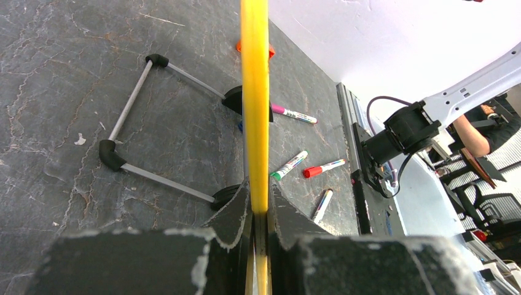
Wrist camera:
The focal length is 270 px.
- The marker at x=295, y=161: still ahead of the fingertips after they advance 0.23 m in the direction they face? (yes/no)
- No
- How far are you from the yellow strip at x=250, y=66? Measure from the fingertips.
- 0.098 m
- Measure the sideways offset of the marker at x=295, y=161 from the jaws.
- 0.045 m to the right
